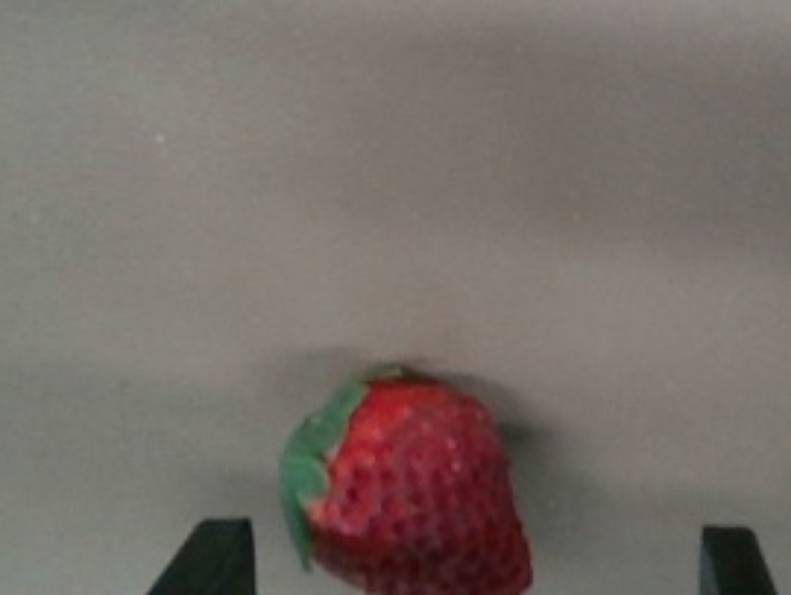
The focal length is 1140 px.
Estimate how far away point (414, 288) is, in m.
0.173
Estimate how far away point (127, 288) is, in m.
0.172
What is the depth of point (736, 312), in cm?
17.5
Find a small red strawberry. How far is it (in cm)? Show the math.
Pixel: (391, 476)
Edge pixels: (290, 522), (507, 471)
Apparent size = √((507 - 290)² + (522 - 471)²) = 223 px
Physical size ≈ 3.2 cm
Depth = focal length × physical size / apparent size = 1140 × 3.2 / 223 = 16.4 cm
